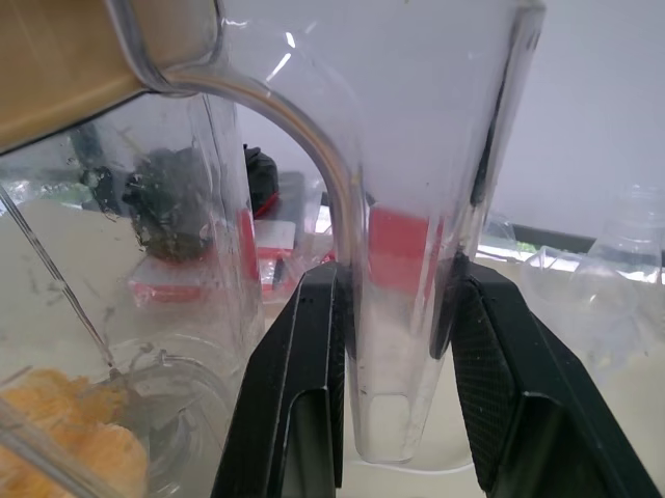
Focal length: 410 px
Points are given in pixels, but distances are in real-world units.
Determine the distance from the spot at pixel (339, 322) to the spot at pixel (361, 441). roughly 6.3 cm
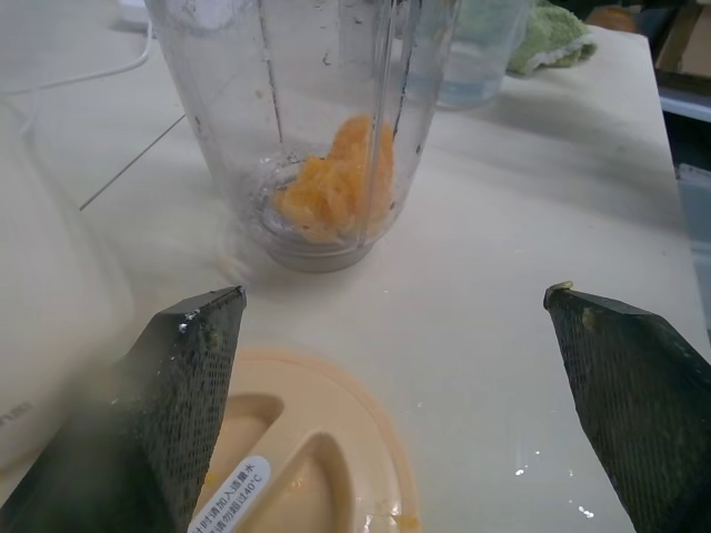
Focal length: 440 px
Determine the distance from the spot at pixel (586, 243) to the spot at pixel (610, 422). roughly 22.7 cm
